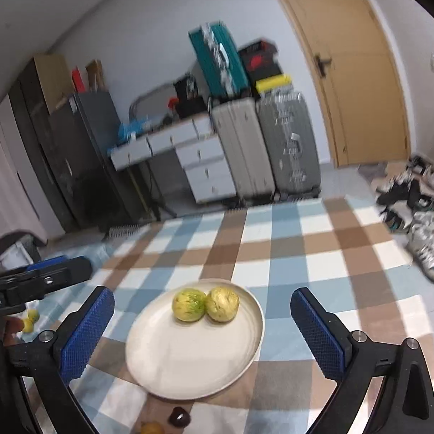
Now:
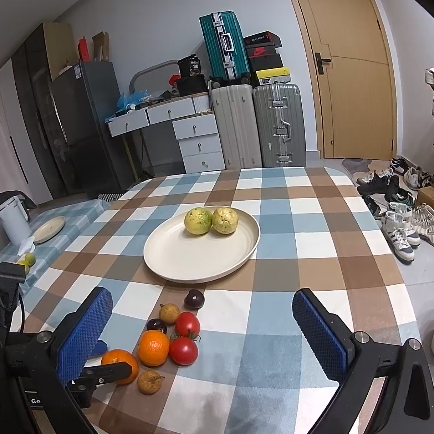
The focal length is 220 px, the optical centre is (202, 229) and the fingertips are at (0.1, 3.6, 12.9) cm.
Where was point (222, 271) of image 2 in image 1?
[214, 382]
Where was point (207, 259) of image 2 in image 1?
[198, 362]
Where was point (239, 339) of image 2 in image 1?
out of view
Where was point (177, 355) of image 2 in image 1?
out of view
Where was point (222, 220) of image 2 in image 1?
[216, 307]
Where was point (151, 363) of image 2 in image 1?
out of view
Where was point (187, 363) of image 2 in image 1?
out of view
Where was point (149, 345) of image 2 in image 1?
out of view
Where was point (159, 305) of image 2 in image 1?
[141, 421]
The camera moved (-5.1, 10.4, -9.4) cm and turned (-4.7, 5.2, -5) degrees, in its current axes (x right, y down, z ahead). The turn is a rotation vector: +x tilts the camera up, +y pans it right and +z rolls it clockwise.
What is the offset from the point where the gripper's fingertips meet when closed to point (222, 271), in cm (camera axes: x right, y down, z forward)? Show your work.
Same point in image 1: (214, 382)
Lens distortion: too large to triangulate
Estimated depth ≈ 30.2 cm
Right of the camera = (x - centre x) × depth / focal length = (222 - 202) × 30.2 / 220 = 2.7 cm
Down from the camera = (y - centre y) × depth / focal length = (271 - 229) × 30.2 / 220 = 5.8 cm
Offset = (right, down, depth) - fingertips = (2.7, 5.8, 30.2) - (0.1, 3.6, 12.9) = (2.6, 2.2, 17.3) cm
Would the fingertips close on that exact spot? no
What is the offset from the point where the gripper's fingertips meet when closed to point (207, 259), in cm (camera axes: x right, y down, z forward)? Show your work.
Same point in image 1: (198, 362)
Lens distortion: too large to triangulate
Estimated depth ≈ 36.4 cm
Right of the camera = (x - centre x) × depth / focal length = (207 - 202) × 36.4 / 220 = 0.8 cm
Down from the camera = (y - centre y) × depth / focal length = (259 - 229) × 36.4 / 220 = 5.0 cm
Offset = (right, down, depth) - fingertips = (0.8, 5.0, 36.4) - (0.1, 3.6, 12.9) = (0.7, 1.4, 23.5) cm
Would the fingertips close on that exact spot? no
